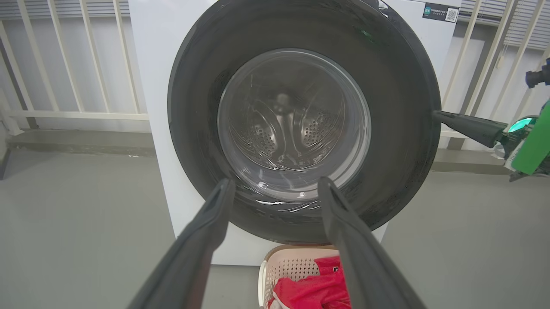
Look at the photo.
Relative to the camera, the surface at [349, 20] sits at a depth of 13 inches.
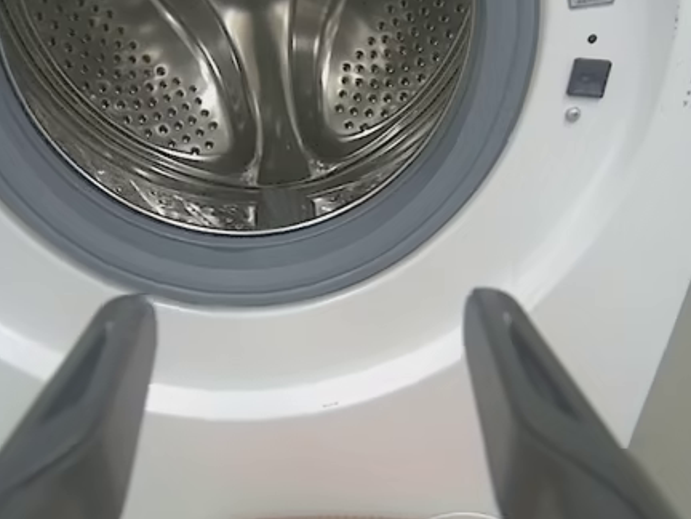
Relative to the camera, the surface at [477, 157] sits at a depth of 19 inches.
